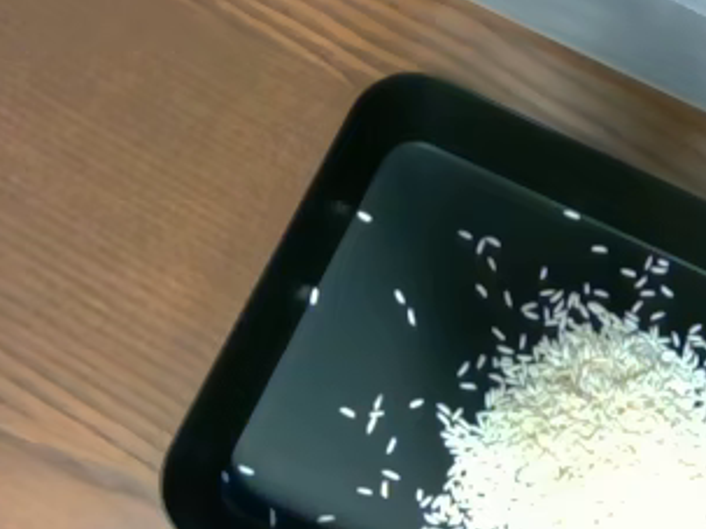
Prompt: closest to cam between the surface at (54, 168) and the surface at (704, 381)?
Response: The surface at (704, 381).

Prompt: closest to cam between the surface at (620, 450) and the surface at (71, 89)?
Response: The surface at (620, 450).

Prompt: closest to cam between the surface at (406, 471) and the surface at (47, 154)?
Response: The surface at (406, 471).

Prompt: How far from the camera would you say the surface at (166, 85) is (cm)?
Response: 34.2 cm.

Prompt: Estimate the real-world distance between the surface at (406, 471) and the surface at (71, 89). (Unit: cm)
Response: 21.2 cm.

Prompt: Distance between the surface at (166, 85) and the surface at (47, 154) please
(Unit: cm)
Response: 5.6 cm.

